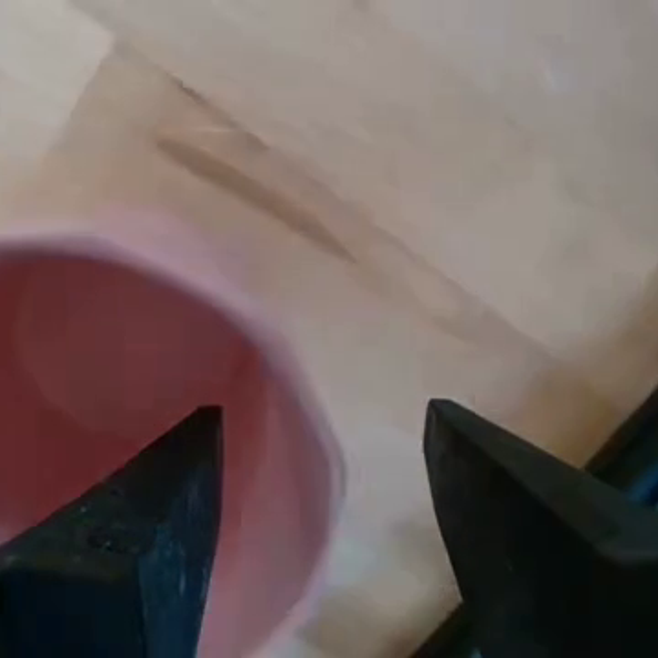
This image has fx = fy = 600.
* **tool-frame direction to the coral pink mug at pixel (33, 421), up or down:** down
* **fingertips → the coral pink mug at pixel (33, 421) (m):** 0.112
